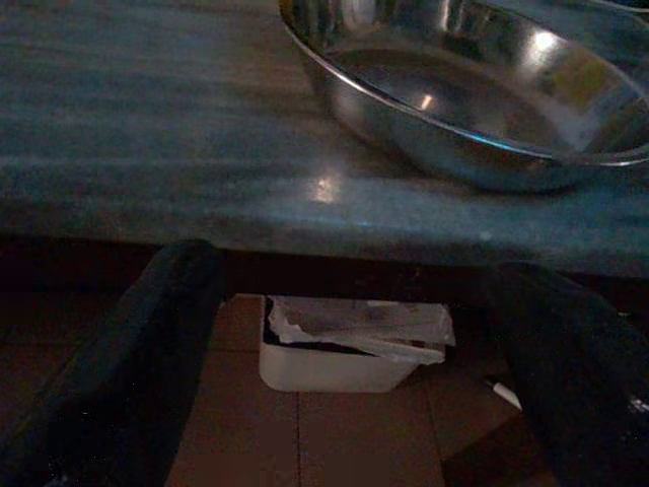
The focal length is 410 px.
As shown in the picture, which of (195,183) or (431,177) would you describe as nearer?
(195,183)

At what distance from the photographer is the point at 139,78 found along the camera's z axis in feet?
0.455

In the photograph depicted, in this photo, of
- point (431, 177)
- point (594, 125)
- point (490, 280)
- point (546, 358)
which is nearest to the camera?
point (546, 358)

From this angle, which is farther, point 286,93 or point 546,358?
point 286,93

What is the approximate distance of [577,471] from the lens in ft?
0.214

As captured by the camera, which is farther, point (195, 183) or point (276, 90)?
point (276, 90)

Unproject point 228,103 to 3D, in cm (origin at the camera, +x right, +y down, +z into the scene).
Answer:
(-3.3, -4.6, 13.8)

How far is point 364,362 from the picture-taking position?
2.239 ft

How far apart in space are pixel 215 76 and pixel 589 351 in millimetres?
139

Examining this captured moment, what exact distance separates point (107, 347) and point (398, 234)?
80mm

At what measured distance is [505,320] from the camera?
9.3 centimetres

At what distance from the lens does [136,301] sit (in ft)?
0.232

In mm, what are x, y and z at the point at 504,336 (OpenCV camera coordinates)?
(40, 21, 92)

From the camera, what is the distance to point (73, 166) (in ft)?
0.355

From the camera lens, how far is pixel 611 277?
13.6cm

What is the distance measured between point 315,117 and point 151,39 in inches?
2.91

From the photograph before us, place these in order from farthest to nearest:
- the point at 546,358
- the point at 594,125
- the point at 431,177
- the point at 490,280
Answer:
the point at 594,125 → the point at 431,177 → the point at 490,280 → the point at 546,358

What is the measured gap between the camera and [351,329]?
588 millimetres

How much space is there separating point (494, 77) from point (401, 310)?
0.463m

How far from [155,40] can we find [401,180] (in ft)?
0.359

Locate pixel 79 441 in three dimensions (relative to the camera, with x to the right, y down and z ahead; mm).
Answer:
(-31, 25, 52)

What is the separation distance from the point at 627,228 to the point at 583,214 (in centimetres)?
1.6

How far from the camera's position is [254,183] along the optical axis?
0.116 m
